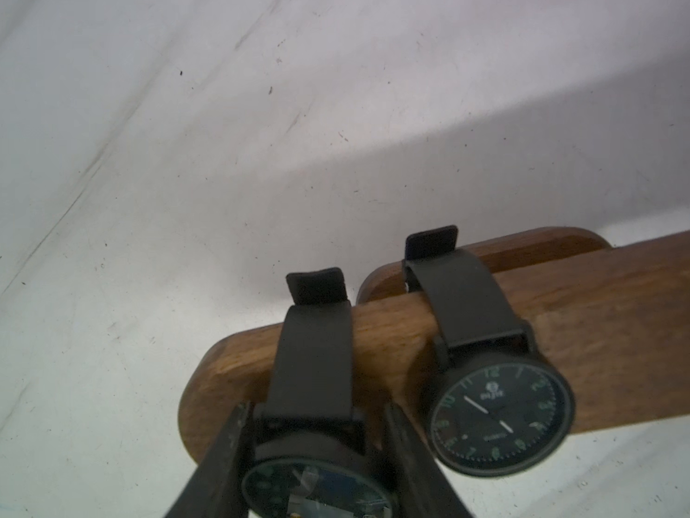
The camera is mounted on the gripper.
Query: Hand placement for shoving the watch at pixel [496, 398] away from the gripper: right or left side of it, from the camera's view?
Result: left
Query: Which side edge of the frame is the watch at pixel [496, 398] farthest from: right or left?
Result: left
